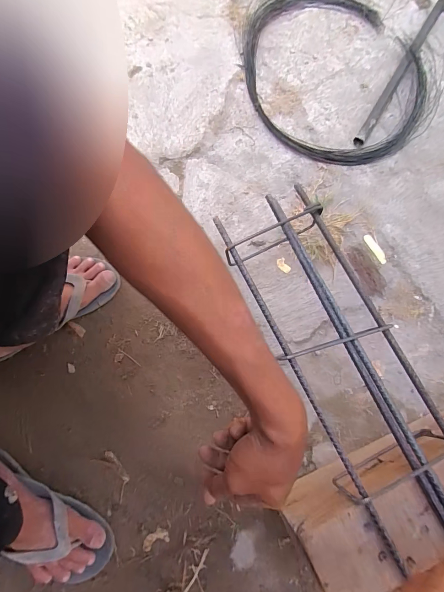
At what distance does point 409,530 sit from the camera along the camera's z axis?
1.138ft

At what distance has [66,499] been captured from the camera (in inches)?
18.70

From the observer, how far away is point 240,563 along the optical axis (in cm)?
47.8

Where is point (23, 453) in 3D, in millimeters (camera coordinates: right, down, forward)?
(-334, 265, 503)

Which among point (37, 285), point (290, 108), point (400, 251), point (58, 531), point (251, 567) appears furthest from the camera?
point (290, 108)

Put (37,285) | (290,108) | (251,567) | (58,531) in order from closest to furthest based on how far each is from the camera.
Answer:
(37,285) → (58,531) → (251,567) → (290,108)

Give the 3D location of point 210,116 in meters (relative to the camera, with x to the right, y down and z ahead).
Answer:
(-0.027, -0.365, 0.643)

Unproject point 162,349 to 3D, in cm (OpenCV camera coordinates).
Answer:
(-10.8, 9.6, 55.0)

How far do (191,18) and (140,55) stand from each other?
0.149 meters

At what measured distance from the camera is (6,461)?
48.4cm

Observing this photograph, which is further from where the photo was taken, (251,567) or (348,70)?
(348,70)

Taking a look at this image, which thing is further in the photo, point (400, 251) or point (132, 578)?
point (400, 251)

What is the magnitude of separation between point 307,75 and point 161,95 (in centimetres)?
32.0

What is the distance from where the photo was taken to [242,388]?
245 millimetres

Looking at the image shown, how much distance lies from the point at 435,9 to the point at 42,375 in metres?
1.145

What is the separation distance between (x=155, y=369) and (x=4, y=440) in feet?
0.915

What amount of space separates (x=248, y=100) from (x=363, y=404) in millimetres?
631

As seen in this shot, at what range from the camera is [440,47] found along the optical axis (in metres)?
0.730

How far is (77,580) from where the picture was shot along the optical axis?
0.447 meters

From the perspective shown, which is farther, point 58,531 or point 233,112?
point 233,112

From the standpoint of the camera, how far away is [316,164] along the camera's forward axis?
641 millimetres

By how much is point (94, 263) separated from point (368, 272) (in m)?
0.498

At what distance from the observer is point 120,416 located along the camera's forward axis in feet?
1.720
